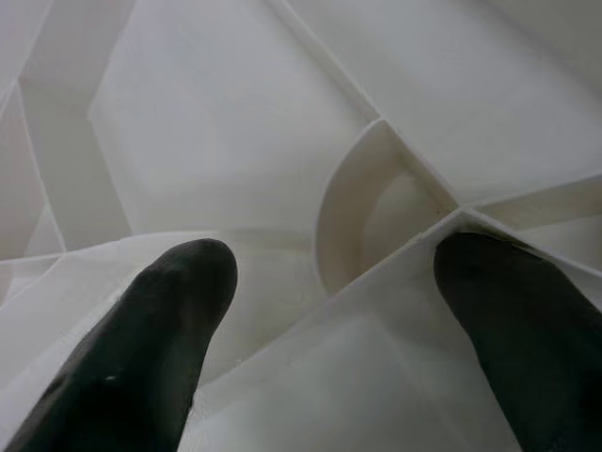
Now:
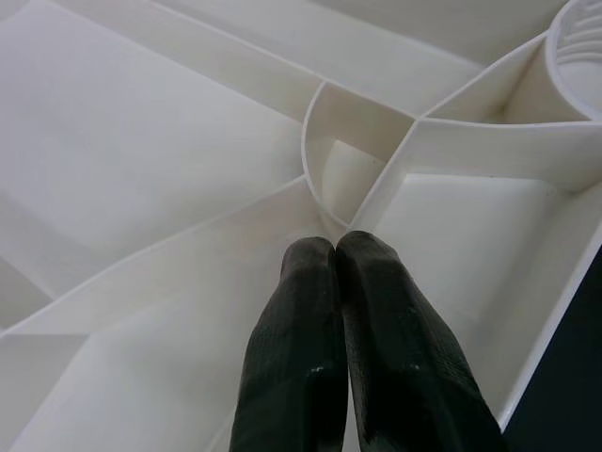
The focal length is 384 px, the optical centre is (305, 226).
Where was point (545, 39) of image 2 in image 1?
out of view
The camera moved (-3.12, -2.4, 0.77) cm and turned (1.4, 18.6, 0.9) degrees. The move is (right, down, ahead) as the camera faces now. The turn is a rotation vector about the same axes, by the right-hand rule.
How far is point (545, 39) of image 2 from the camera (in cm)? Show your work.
In image 1: out of view, so can't triangulate
Depth ≈ 12.3 cm
